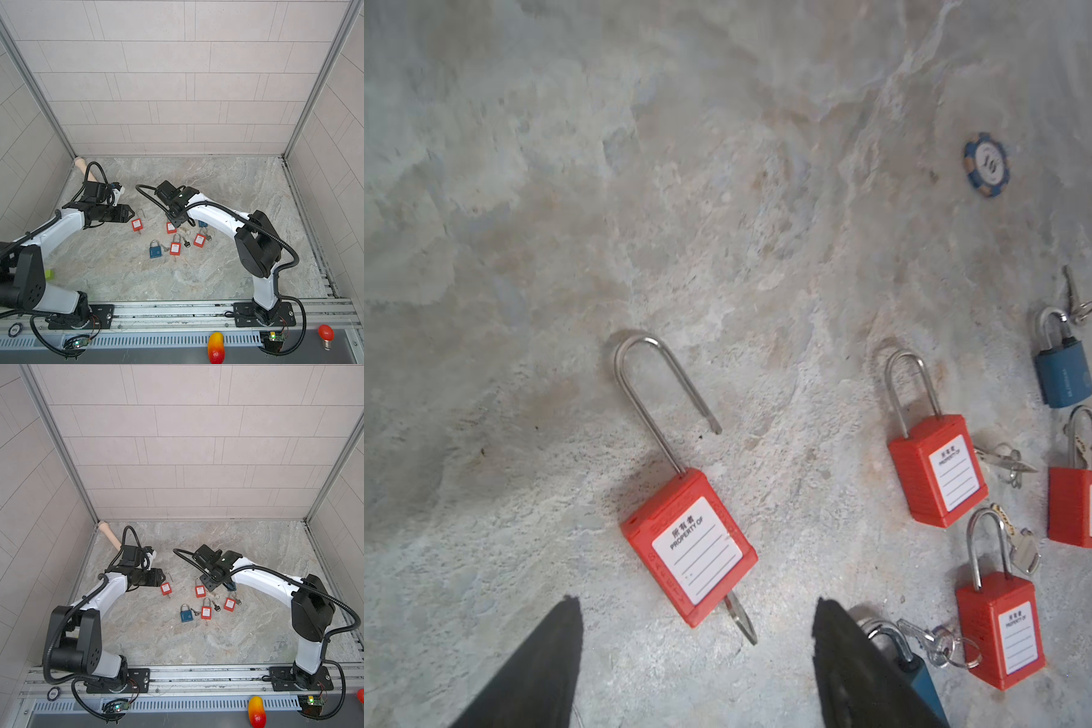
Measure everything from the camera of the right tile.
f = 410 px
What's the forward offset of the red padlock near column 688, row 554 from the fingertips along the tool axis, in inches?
That'd be 2.2 inches.
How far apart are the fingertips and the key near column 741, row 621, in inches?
About 3.5 inches.
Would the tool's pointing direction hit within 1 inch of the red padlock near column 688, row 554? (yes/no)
no
